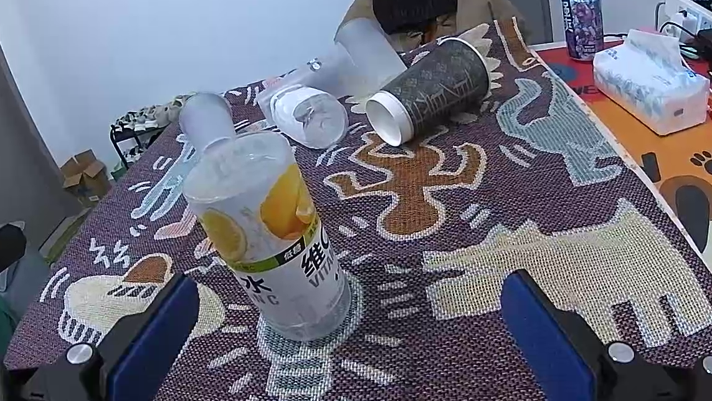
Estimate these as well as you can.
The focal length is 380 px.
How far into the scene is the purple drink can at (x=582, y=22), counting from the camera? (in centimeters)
47.3
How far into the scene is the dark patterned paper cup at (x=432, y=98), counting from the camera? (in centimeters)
40.8
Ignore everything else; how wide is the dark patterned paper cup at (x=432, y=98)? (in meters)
0.072
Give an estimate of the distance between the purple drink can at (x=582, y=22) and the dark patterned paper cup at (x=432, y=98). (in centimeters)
30.7
